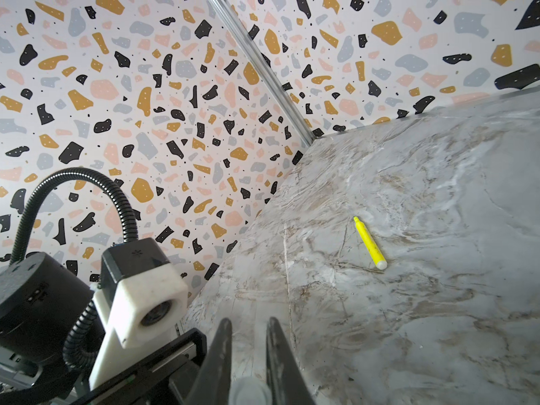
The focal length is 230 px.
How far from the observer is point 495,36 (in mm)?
429

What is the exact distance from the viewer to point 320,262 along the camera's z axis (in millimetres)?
448

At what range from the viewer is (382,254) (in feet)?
1.230

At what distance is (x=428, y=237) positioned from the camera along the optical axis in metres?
0.356

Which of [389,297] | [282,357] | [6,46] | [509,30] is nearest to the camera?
[282,357]

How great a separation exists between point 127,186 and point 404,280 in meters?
0.660

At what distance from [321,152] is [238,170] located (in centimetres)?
27.6

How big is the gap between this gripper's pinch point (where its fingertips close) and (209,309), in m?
0.539

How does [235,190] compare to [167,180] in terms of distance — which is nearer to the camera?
[167,180]

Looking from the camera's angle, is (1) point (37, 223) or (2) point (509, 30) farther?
(1) point (37, 223)

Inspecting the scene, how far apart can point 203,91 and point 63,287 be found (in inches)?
25.96

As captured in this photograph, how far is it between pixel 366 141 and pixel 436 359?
1.582 ft

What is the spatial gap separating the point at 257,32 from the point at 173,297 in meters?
0.793

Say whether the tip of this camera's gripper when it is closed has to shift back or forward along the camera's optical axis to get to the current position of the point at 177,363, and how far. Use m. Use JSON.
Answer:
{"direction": "forward", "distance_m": 0.059}

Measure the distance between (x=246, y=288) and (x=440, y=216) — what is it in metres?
0.391

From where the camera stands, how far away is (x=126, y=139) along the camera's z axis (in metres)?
0.597

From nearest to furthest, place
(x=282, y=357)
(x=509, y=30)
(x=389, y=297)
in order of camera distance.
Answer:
(x=282, y=357), (x=389, y=297), (x=509, y=30)

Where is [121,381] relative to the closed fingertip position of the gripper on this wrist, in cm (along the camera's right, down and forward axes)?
(-8.4, 5.6, 4.2)

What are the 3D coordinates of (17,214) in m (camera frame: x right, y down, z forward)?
(-0.602, 0.027, 0.486)

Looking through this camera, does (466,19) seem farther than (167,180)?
No

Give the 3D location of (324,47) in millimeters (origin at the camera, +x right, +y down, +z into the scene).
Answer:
(141, -383, 610)

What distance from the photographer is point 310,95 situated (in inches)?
29.72

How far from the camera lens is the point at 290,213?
24.68 inches

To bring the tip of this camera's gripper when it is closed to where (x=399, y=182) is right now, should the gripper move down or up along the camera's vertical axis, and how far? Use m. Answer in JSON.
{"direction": "up", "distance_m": 0.087}

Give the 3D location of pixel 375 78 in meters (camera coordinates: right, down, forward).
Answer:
(0.261, -0.293, 0.598)

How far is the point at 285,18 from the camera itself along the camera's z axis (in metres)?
0.615

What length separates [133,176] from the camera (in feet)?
2.003
